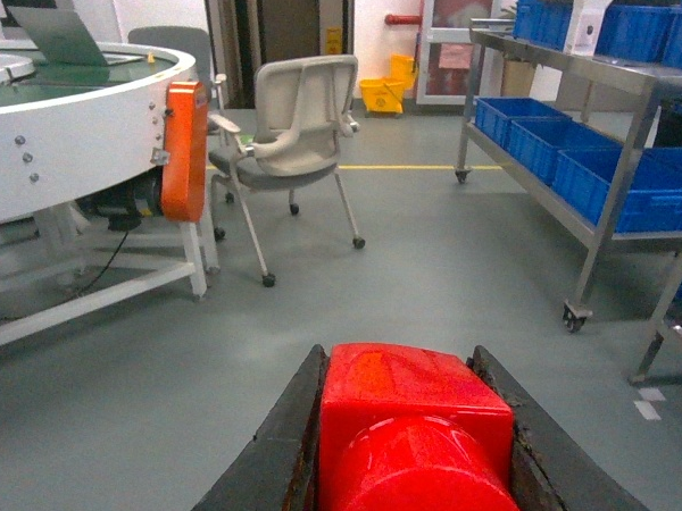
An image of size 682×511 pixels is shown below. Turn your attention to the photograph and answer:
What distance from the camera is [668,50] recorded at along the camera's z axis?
1.53 meters

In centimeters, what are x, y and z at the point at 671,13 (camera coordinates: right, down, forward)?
(109.9, -81.0, 149.5)

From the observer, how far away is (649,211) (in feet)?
4.85

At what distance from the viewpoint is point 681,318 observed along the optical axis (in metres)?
1.32

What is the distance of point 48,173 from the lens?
1128mm

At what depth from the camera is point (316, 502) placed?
0.08m

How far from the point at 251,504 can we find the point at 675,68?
1927mm

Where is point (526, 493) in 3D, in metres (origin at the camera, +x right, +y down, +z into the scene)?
(0.029, 0.038, 0.071)

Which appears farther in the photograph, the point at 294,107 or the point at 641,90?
the point at 294,107

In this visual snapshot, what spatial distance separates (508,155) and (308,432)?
7.656 feet

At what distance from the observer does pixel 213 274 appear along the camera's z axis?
199.3 centimetres

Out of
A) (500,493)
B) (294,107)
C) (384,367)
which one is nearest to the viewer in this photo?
(500,493)

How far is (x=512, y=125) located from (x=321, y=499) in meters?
2.35

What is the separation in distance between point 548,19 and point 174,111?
1.66 m

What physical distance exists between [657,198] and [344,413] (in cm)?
173.7

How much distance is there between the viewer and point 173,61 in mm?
1939

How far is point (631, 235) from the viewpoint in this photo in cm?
150.3

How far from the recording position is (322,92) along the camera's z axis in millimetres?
1679

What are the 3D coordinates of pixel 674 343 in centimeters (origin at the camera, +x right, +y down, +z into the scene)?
(94.4, 25.0, 125.9)

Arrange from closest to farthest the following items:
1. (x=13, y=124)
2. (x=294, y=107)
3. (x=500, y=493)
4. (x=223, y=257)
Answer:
1. (x=500, y=493)
2. (x=13, y=124)
3. (x=294, y=107)
4. (x=223, y=257)

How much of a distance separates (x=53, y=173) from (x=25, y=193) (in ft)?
0.26

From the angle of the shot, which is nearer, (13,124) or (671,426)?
(13,124)

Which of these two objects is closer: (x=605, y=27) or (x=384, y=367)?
(x=384, y=367)
